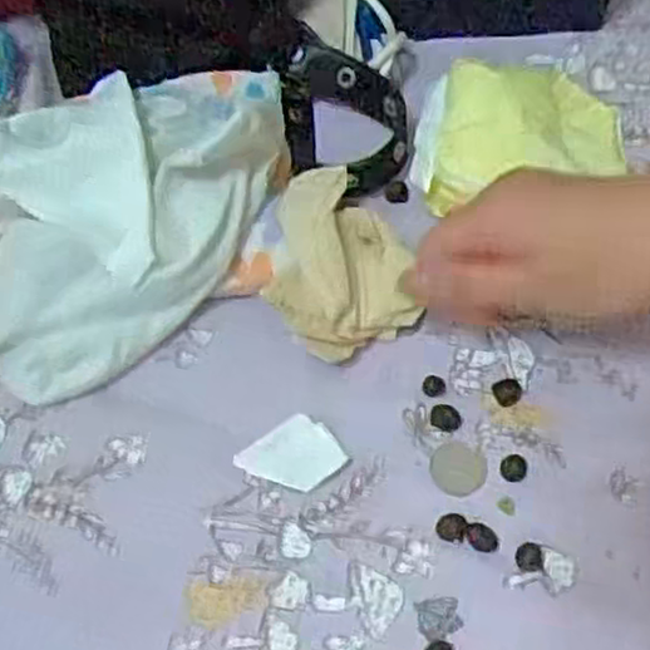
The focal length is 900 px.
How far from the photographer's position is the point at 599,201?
36.2 cm

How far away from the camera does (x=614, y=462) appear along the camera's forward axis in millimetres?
398

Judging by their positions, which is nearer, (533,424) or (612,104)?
(533,424)

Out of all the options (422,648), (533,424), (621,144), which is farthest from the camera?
(621,144)

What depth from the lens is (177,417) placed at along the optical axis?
40.8 cm

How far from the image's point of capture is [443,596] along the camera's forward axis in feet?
1.223

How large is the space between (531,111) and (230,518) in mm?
245

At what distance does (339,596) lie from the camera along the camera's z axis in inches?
14.69

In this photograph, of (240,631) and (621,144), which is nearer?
(240,631)

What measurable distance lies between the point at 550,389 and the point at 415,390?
0.062 meters

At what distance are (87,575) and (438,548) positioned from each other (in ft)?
0.494

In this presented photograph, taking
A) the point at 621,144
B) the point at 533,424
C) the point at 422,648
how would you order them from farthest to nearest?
the point at 621,144
the point at 533,424
the point at 422,648

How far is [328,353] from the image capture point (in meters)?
0.413

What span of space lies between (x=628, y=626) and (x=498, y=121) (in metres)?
0.237

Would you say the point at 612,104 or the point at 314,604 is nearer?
the point at 314,604

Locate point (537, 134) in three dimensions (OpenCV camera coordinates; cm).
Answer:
(10.3, -9.2, 43.9)

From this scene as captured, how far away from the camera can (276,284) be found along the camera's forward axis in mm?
422

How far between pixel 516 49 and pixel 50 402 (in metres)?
0.310

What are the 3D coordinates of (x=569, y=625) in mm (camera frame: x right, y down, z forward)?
(101, 124, 368)

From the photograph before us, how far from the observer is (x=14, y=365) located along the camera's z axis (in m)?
0.411

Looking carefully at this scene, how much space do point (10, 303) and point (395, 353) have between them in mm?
181

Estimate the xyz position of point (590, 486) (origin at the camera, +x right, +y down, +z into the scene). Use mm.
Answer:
(116, 71, 392)

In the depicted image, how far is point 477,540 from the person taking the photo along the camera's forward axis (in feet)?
1.254
